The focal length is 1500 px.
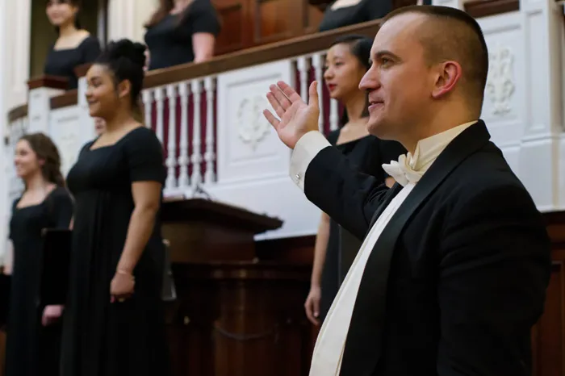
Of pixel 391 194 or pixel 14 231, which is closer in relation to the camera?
pixel 391 194

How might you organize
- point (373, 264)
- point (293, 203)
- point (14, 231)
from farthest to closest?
point (293, 203) → point (14, 231) → point (373, 264)

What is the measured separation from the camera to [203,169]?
9125 millimetres

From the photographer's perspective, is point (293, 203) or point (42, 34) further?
point (42, 34)

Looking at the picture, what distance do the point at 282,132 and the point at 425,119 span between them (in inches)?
17.4

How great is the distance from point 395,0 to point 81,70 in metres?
2.44

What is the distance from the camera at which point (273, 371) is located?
6.43 meters

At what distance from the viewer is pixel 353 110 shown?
514 cm

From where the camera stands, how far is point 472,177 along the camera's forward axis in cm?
225

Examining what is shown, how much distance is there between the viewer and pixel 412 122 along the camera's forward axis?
244 centimetres

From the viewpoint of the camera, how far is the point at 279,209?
26.9 feet

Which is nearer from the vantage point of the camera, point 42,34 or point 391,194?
point 391,194

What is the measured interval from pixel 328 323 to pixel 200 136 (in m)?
6.62

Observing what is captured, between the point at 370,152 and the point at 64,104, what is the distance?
5575 millimetres

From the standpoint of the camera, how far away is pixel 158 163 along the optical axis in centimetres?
540

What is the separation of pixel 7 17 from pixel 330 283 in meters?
9.23

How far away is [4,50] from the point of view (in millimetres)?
13678

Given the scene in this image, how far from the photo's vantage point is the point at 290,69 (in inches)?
329

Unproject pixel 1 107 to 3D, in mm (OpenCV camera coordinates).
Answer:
(-2515, -718, 13412)

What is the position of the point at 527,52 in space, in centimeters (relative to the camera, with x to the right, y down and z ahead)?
(110, -61, 676)

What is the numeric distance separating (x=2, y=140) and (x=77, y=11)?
8.74ft

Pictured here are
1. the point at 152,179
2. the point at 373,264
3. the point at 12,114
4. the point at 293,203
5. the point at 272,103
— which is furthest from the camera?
the point at 12,114

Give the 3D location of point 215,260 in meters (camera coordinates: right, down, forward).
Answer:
(-0.31, 0.34, 7.03)
